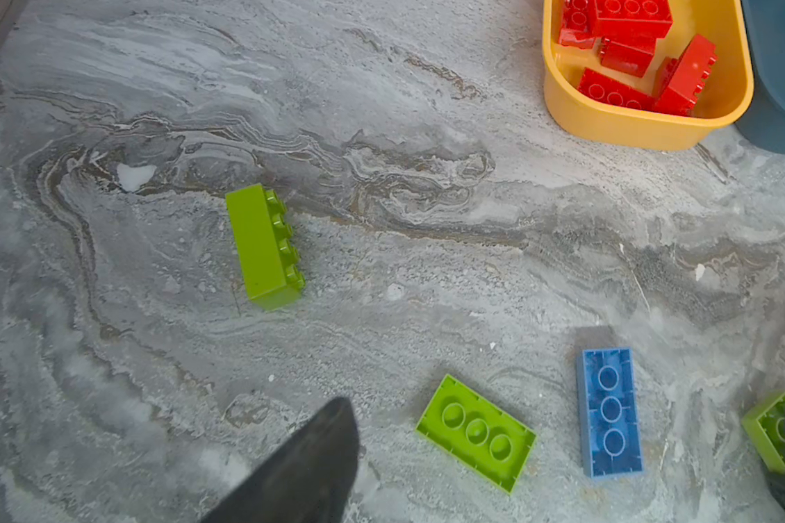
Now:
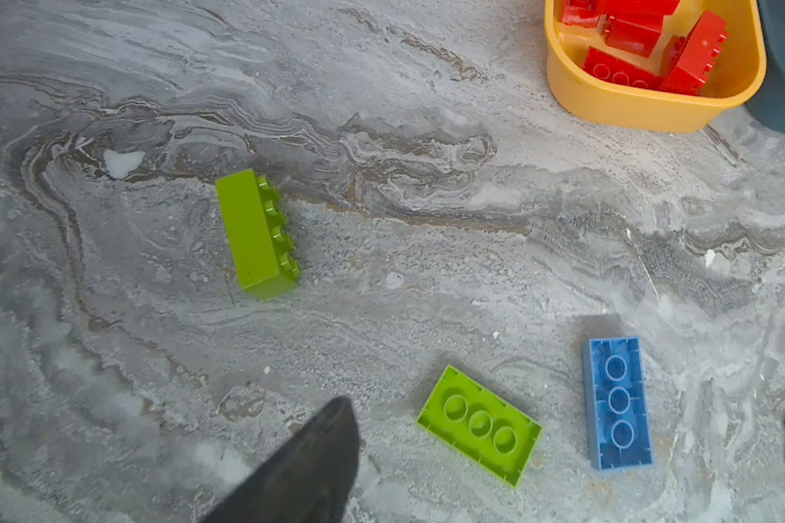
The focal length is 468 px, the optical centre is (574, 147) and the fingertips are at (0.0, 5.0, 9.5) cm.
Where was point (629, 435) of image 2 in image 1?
[621, 443]
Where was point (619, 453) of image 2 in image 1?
[611, 460]
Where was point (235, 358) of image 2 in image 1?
[240, 366]
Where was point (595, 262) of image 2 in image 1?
[589, 276]
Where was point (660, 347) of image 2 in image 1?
[651, 358]
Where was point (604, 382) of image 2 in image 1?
[597, 391]
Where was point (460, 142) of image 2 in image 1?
[460, 158]
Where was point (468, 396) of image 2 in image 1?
[465, 404]
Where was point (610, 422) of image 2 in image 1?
[603, 430]
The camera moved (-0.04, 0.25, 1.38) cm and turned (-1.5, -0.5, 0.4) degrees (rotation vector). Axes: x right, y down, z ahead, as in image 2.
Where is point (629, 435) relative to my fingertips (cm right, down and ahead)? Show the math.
Same point in image 1: (621, 443)
Lens distortion: small
Corrected for the turn = (621, 443) rotated by (1.5, 0.5, -0.4) degrees = (626, 426)
Shift in y = 426 - 435 = -9 px, too small to triangulate
Estimated depth: about 26.4 cm
Right of the camera: about 3.1 cm
Down from the camera: about 15.2 cm
From the fingertips = (right, down, depth) - fingertips = (3.1, 15.2, 26.4) - (0.0, 5.0, 9.5) = (3.1, 10.2, 16.9) cm
Is that point where the fingertips would close? no
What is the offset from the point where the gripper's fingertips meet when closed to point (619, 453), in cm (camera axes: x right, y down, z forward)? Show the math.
Same point in image 1: (611, 460)
Lens distortion: small, but non-square pixels can throw off triangulation
Estimated depth: about 26.0 cm
Right of the camera: about 2.5 cm
Down from the camera: about 15.9 cm
From the fingertips = (right, down, depth) - fingertips = (2.5, 15.9, 26.0) - (0.0, 5.0, 9.5) = (2.5, 10.9, 16.5) cm
Is that point where the fingertips would close? no
